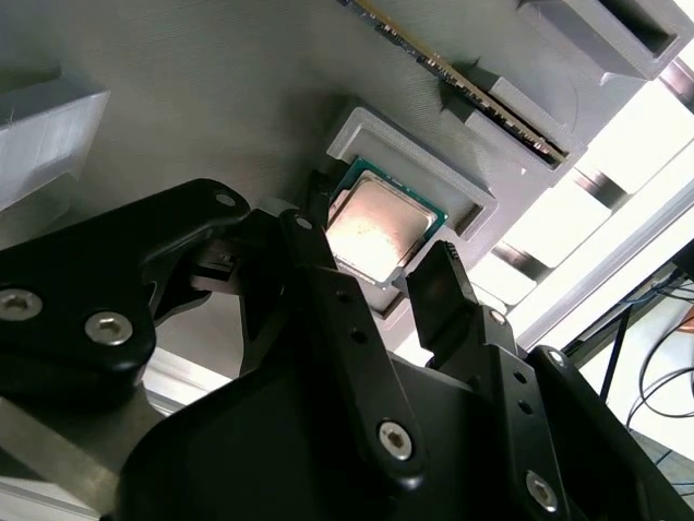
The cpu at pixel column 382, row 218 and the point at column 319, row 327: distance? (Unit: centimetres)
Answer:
7.2 centimetres
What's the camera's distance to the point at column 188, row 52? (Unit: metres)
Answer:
0.131 metres
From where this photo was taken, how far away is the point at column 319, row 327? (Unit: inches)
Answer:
3.1 inches
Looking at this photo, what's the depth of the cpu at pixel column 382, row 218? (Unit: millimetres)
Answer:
144 millimetres
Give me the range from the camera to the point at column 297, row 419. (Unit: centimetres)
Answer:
6.7 centimetres
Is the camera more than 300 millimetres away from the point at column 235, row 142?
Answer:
no
